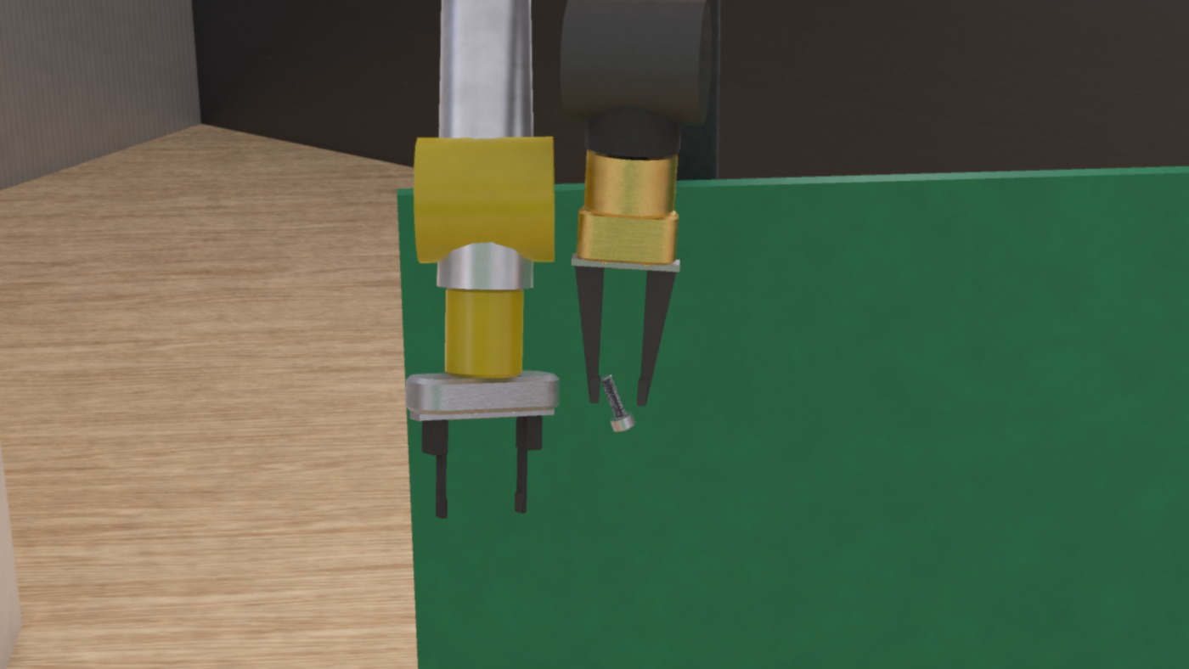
### What distance is the surface at (1013, 254) from the camera at? Tell me briefly.
6.8 feet, roughly.

### At what distance from the camera does the bolt at (621, 416) appear? Tell me briefly.
The bolt at (621, 416) sits about 5.8 feet away.

### The surface at (279, 600): how much farther than the surface at (633, 491)? Tell me briefly.
About 6.3 feet further away.

### Give me the depth of the surface at (737, 97). Tell me briefly.
Roughly 19.0 feet from the viewpoint.

### Which is closer to where the photo was taken from, the surface at (434, 1) or the surface at (995, 449)? Tell me briefly.
That would be the surface at (995, 449).

### Camera distance of the surface at (640, 233)? Tell me briefly.
Looks like 5.6 feet.

### How far is the bolt at (621, 416) to the surface at (1013, 254)? Tell me briefly.
About 1.6 feet.

